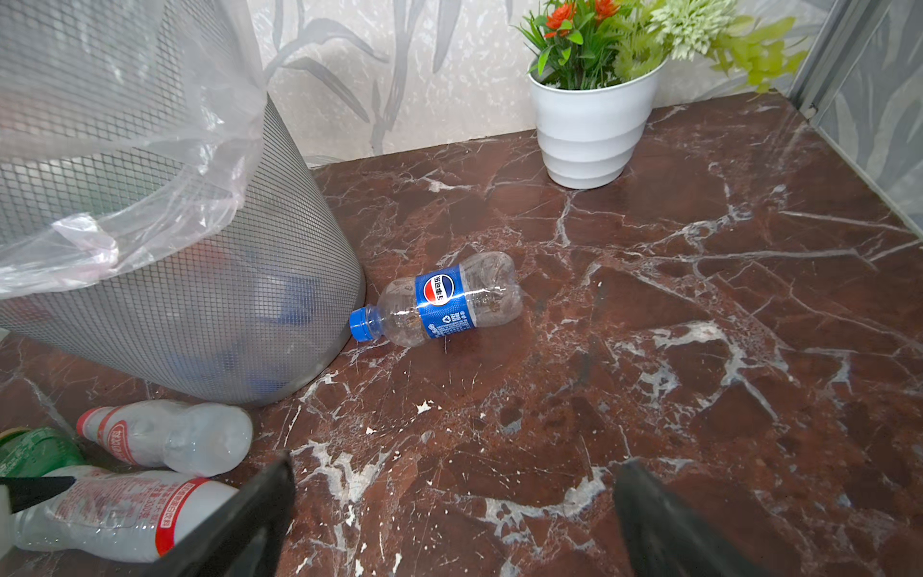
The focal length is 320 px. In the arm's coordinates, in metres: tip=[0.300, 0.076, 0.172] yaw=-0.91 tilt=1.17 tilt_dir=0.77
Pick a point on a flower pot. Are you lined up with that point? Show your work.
Flower pot: at (590, 145)
Going straight down, the gripper lands at: (505, 532)
Error right in the image ≈ 0.129 m
Error up in the image ≈ 0.294 m
Image right, in the arm's axes = (cos(yaw), sin(yaw)) = (cos(-0.91), sin(-0.91)) = (0.614, -0.790)
Image up, in the arm's axes = (-sin(yaw), cos(yaw)) = (0.790, 0.614)
Move = error right × image right + error up × image up = 0.129 × (0.614, -0.790) + 0.294 × (0.790, 0.614) = (0.311, 0.079) m
Target = tip + move = (0.300, 0.076) + (0.311, 0.079) = (0.611, 0.155) m
Distance to move = √(0.311² + 0.079²) = 0.321 m
Lined up (within 0.02 m)? 0.321 ≥ 0.02, so no
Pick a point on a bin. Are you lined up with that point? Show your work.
Bin: at (210, 299)
Going straight down, the gripper lands at: (505, 532)
Error right in the image ≈ -0.178 m
Error up in the image ≈ 0.121 m
Image right, in the arm's axes = (cos(yaw), sin(yaw)) = (cos(-0.91), sin(-0.91)) = (0.614, -0.790)
Image up, in the arm's axes = (-sin(yaw), cos(yaw)) = (0.790, 0.614)
Move = error right × image right + error up × image up = -0.178 × (0.614, -0.790) + 0.121 × (0.790, 0.614) = (-0.014, 0.215) m
Target = tip + move = (0.300, 0.076) + (-0.014, 0.215) = (0.286, 0.291) m
Distance to move = √((-0.014)² + 0.215²) = 0.215 m
Lined up (within 0.02 m)? 0.215 ≥ 0.02, so no
